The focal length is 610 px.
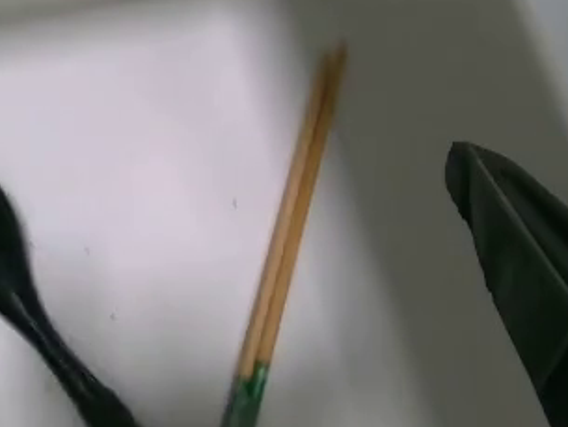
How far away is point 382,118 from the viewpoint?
33.7cm

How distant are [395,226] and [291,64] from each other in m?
0.100

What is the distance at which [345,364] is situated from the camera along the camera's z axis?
30.2 cm

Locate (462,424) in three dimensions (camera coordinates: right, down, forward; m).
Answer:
(0.082, 0.099, 0.315)

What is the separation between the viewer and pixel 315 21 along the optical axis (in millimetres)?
333

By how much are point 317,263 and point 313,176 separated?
0.044 meters

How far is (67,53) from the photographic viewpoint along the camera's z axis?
0.891ft

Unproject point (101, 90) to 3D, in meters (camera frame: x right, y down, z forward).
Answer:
(-0.088, -0.060, 0.282)

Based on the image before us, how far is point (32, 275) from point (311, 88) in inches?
6.71

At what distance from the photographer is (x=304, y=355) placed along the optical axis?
0.297 m

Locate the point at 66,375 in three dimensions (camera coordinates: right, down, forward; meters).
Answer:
(-0.092, 0.068, 0.250)

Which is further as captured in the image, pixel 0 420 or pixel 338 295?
pixel 338 295

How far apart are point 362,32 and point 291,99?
0.059m

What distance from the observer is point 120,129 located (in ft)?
0.930

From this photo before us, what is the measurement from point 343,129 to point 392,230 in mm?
57

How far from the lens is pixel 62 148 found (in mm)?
269

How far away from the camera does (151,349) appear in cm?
27.0

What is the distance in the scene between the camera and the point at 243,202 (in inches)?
11.89

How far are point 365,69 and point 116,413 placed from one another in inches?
8.47

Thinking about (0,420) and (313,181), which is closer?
(0,420)

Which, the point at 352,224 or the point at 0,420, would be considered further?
the point at 352,224
